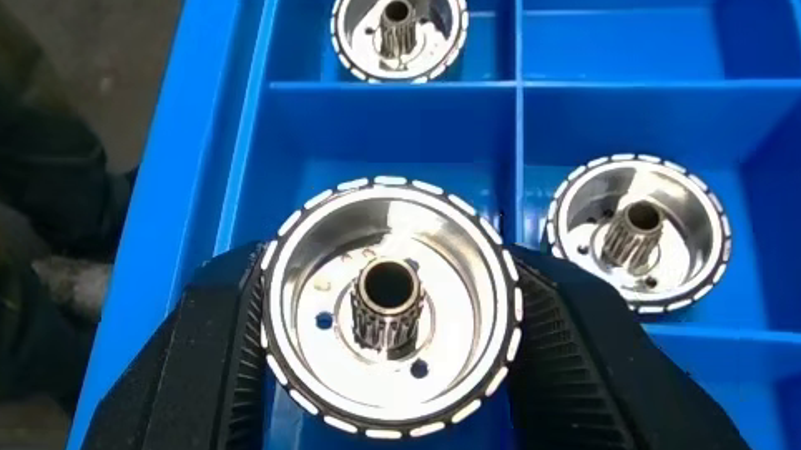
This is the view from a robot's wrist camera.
Prompt: The metal roller less wide than 2 inches? Reply YES or NO.
Response: YES

Prompt: distance camera the metal roller
(in inches) A rough figure will do.
Response: 3 inches

